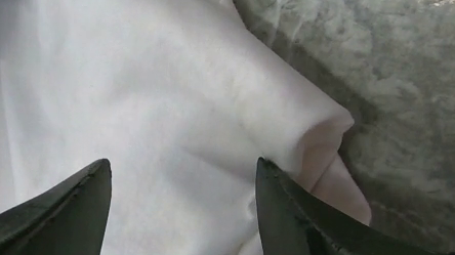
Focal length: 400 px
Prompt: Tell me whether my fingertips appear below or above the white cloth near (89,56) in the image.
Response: below

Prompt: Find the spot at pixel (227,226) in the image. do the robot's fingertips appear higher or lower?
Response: higher

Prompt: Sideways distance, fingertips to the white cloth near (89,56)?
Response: left: 4.4 cm

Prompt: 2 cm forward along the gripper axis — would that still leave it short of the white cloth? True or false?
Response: true

